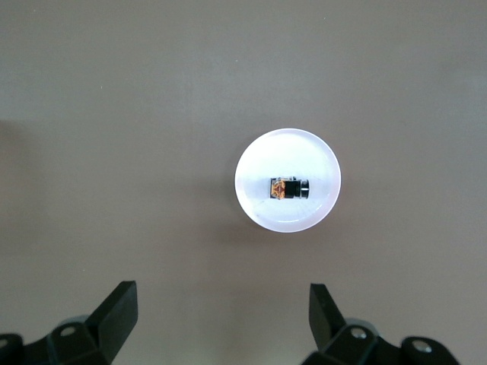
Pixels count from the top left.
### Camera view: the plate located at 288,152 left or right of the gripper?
right

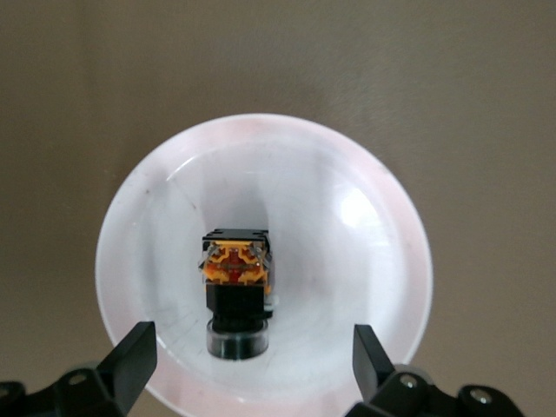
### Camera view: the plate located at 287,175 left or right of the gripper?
right

